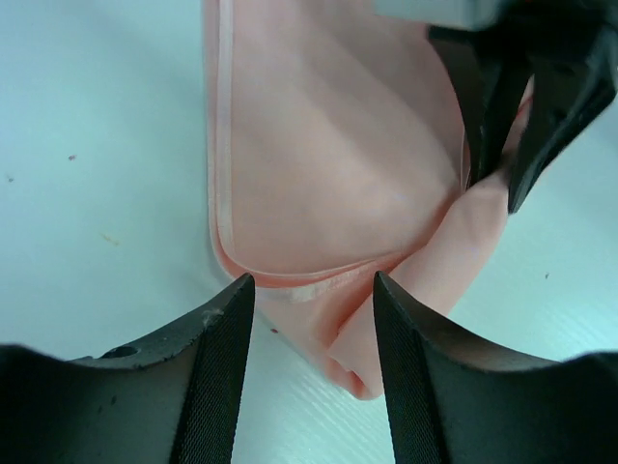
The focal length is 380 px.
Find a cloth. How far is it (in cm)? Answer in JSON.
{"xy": [338, 169], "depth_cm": 22.5}
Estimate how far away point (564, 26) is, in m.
0.131
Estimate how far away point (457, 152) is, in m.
0.243
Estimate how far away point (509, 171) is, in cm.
22.0
